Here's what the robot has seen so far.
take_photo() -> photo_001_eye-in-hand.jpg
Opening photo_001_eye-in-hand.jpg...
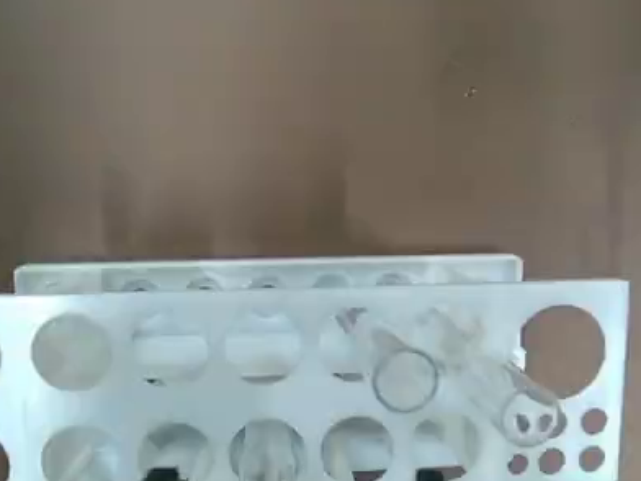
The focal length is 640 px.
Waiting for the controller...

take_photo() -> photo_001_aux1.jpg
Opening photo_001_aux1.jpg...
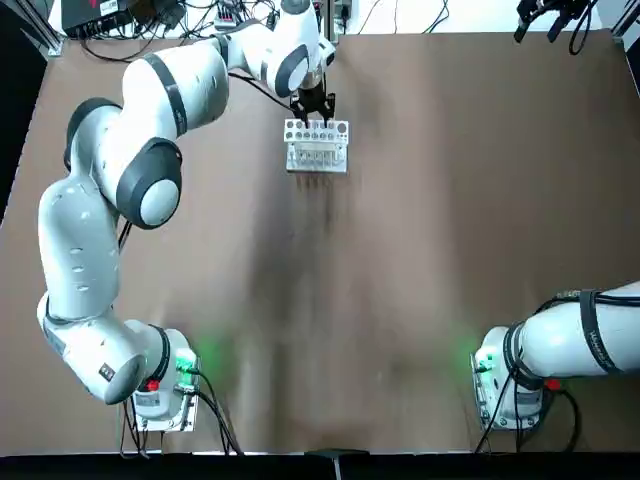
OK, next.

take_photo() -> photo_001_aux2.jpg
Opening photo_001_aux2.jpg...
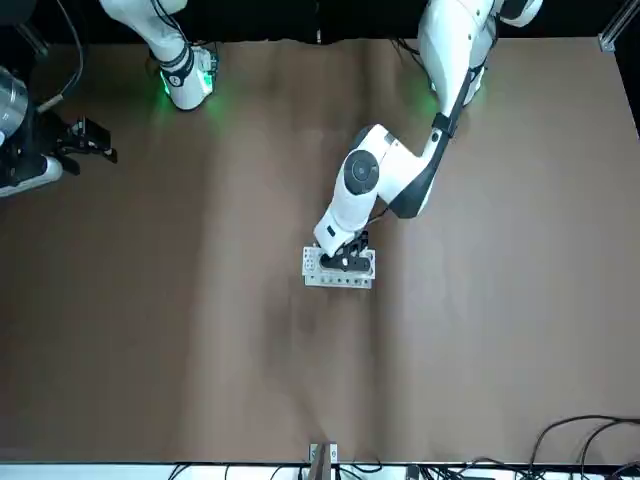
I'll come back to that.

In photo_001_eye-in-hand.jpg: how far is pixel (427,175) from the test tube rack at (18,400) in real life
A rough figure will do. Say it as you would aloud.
eighteen centimetres
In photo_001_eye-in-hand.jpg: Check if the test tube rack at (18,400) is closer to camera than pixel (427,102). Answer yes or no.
yes
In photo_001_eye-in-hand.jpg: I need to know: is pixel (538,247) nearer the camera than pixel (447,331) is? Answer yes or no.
no
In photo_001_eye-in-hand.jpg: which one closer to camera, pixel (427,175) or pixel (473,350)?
pixel (473,350)
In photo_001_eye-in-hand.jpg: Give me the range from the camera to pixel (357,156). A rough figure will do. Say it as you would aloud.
twenty-eight centimetres
